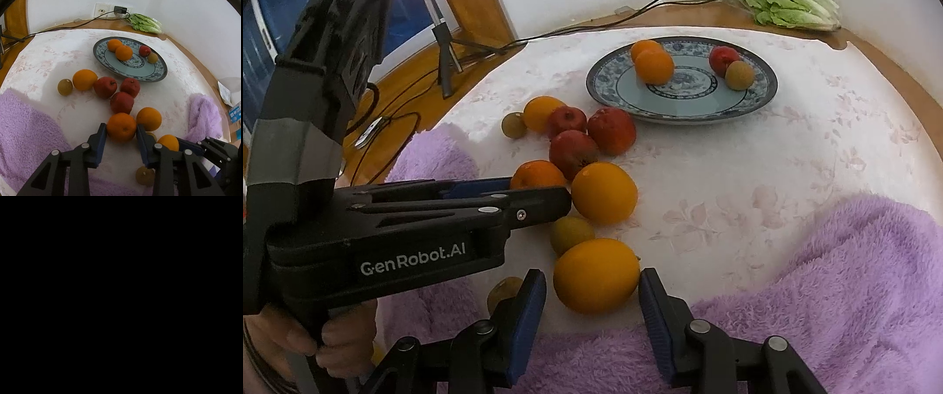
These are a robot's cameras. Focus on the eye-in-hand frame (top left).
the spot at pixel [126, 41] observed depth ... 10 in
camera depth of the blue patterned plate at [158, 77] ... 8 in
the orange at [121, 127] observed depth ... 4 in
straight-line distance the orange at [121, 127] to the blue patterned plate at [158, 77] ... 6 in
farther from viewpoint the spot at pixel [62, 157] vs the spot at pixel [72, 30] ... the spot at pixel [72, 30]
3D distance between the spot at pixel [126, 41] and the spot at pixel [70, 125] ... 10 in
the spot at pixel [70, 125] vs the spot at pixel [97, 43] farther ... the spot at pixel [97, 43]
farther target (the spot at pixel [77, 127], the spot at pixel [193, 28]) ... the spot at pixel [193, 28]
